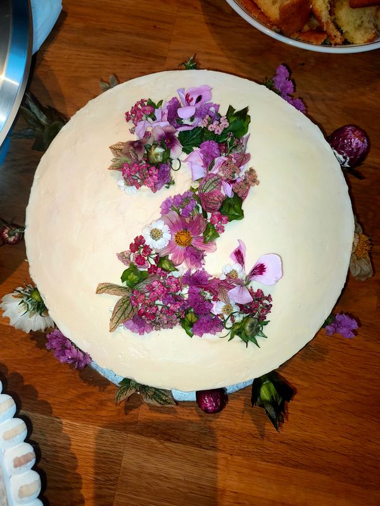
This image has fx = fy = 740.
Input: Compute the norm of the vector from the edible flower arrangement at pixel column 190, row 221 to the round white cake at pixel column 116, row 217. In inches, please. Just the number.
Output: 2.5
Input: how far away is the edible flower arrangement at pixel column 190, row 221 from the camera in this shot
In inches, please. Just the number.
Output: 22.4
Input: Camera distance of the purple statice sprig at pixel column 285, row 87 (inches)? Just the number.
Output: 28.2
Input: Camera-to-round white cake range (inches)? Just the number.
Output: 23.3
Input: Measure how far the purple statice sprig at pixel column 285, row 87 and the spot at column 99, row 148 are from each other. In inches, please. Just the number.
Output: 8.3
Input: Camera distance of the spot at column 332, row 424 (inches)? Just the number.
Output: 30.0
